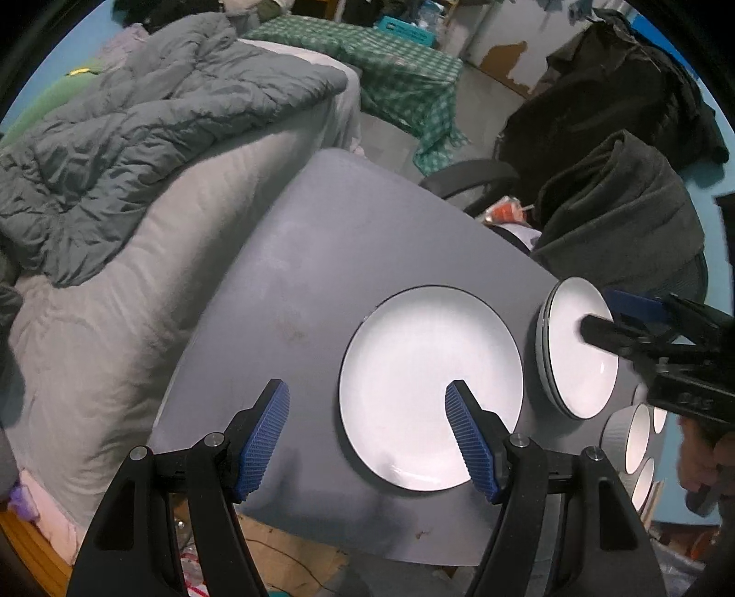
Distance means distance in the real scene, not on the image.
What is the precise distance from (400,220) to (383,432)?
199 millimetres

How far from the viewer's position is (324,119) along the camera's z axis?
674 mm

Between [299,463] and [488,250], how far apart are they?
0.936ft

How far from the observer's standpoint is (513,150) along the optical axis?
958 millimetres

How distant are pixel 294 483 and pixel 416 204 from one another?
29.1cm

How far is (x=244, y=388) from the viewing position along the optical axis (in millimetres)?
203

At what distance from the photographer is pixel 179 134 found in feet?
1.287

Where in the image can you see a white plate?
(427, 368)

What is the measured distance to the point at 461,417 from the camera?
9.6 centimetres

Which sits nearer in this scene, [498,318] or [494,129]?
[498,318]

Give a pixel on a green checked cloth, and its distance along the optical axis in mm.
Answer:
[404, 74], 923 mm

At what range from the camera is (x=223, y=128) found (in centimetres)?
44.9

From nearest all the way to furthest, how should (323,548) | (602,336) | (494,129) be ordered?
1. (602,336)
2. (323,548)
3. (494,129)

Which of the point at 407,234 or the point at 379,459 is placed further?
the point at 407,234

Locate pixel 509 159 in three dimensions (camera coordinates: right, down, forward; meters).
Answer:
(0.636, -0.667, 1.007)

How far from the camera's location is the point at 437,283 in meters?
0.265

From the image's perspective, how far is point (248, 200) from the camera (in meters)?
0.569

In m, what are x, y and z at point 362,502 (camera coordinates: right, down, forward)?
(-0.003, 0.166, 0.201)

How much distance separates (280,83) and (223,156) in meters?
0.229
